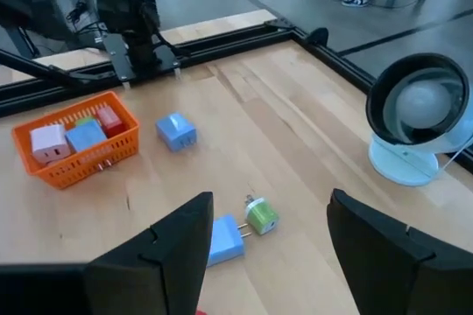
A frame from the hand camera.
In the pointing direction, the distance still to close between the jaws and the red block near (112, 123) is 32.7 cm.
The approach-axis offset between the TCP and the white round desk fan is 23.5 cm.
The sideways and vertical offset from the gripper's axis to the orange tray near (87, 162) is 23.7 cm to the left and 9.5 cm down.
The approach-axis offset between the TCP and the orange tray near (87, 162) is 27.6 cm.
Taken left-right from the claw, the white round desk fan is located 20.3 cm to the right.
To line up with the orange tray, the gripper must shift left.
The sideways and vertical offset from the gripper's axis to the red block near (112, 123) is 21.6 cm to the left and 5.2 cm down.
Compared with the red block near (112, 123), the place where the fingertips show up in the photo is lower.
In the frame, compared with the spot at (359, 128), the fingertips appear lower.
